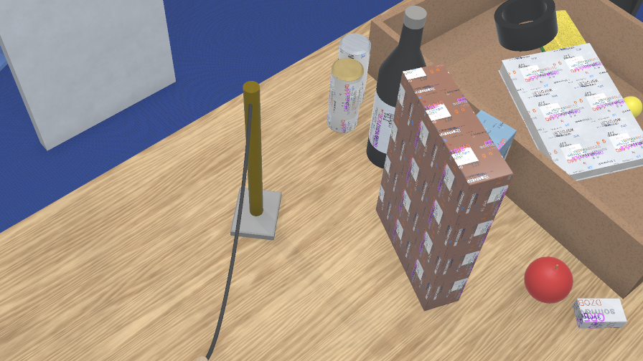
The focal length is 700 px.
> Can you tell me whether the can at <344, 94> or the box at <438, 185> is closer to the camera?
Of the box at <438, 185> and the can at <344, 94>, the one nearer the lens is the box.
> Which object lies further away from the lens, the spot at <598, 67> or the spot at <635, 261>?
Ranking the spot at <598, 67> and the spot at <635, 261> by depth, the farther comes out as the spot at <598, 67>.
> Taking the spot at <465, 289> as the closer one, how much farther is the spot at <430, 23>?
Taking the spot at <465, 289> as the reference, the spot at <430, 23> is farther away by 0.285 meters.
> what is distance between the spot at <598, 67> and the can at <344, 94>
The actual distance between the spot at <598, 67> and the can at <344, 94> is close to 0.440 meters.
> How far back from the lens is the spot at <595, 226>?
The camera sees the spot at <595, 226> at a depth of 1.026 meters.
